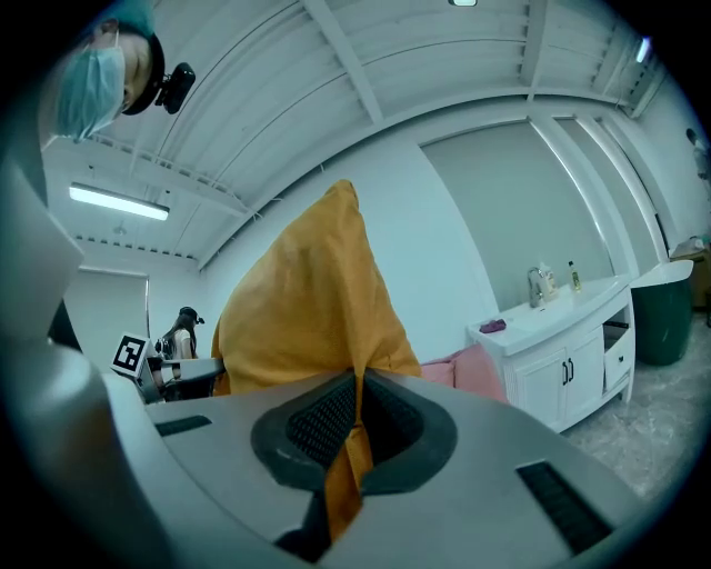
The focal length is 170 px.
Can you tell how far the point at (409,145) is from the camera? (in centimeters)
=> Looks like 129 centimeters.
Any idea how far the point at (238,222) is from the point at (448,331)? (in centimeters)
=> roughly 272 centimeters
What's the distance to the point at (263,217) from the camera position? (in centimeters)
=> The point at (263,217) sits about 197 centimeters away.
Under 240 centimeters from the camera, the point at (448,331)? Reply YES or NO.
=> YES.
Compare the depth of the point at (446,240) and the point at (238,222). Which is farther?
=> It's the point at (238,222).
